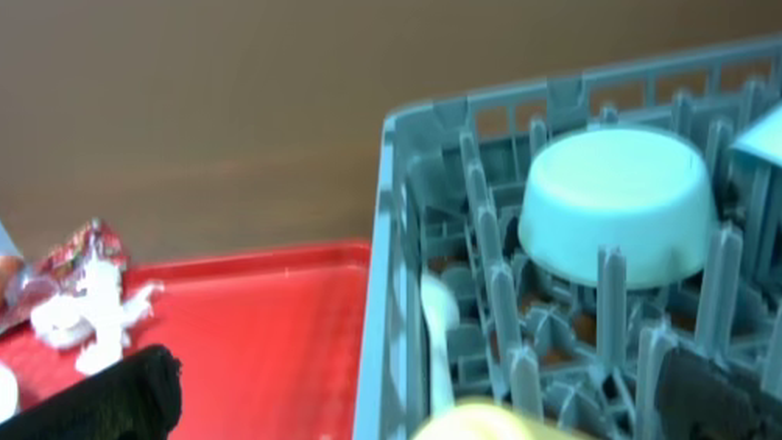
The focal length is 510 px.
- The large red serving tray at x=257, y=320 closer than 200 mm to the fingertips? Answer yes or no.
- No.
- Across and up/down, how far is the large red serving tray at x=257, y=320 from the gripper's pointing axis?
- 121 mm left and 178 mm down.
